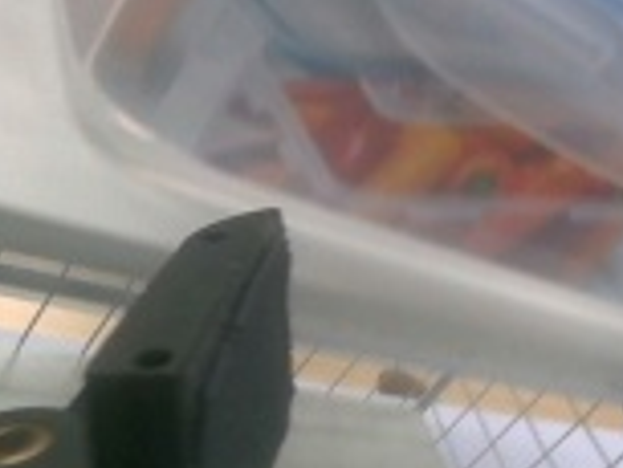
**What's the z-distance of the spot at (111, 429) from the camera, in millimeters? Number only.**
72

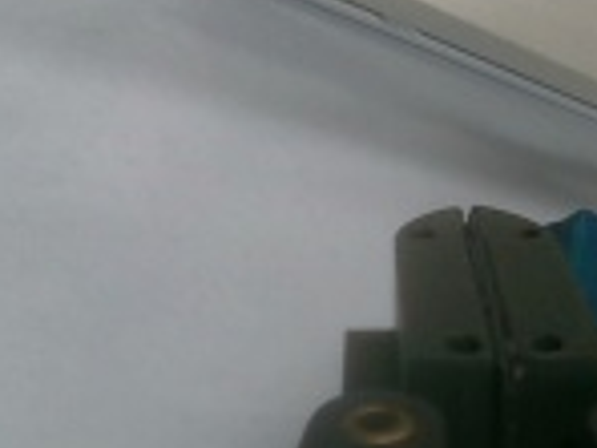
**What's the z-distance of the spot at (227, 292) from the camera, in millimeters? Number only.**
169

